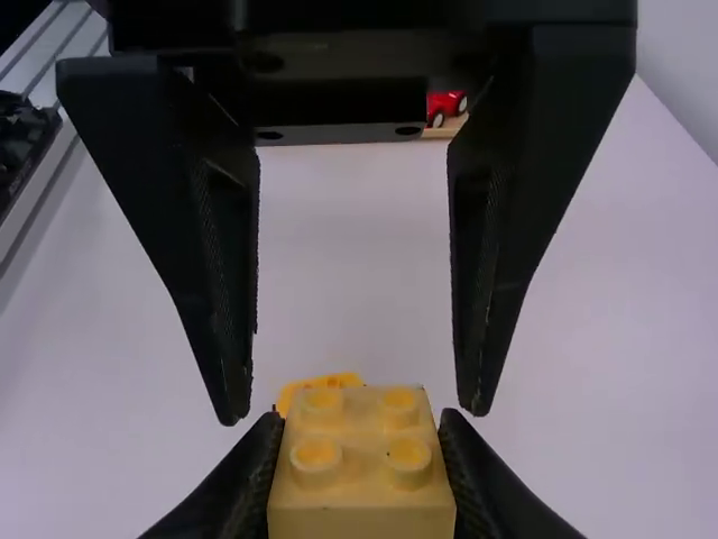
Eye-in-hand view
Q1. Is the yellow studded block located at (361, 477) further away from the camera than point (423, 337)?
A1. No.

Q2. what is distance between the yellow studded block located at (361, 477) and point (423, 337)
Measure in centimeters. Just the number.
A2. 25

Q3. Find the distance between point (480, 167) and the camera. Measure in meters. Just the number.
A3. 0.10

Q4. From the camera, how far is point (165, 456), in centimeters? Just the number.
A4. 27

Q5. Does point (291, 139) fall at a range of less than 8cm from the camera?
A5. No.

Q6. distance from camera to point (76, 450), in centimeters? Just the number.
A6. 27

